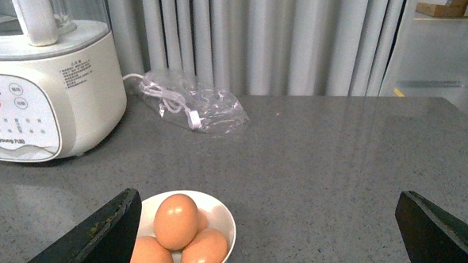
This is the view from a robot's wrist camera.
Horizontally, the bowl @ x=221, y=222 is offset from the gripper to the left.
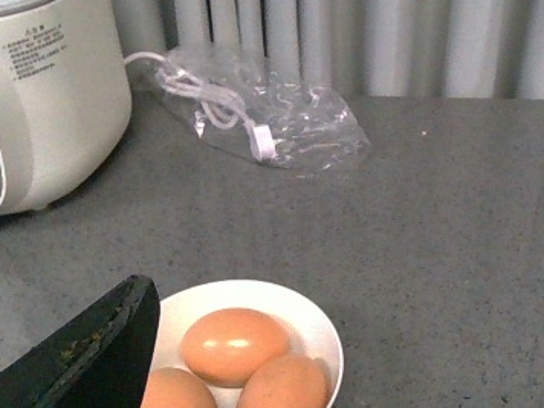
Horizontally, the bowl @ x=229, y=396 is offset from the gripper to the left.
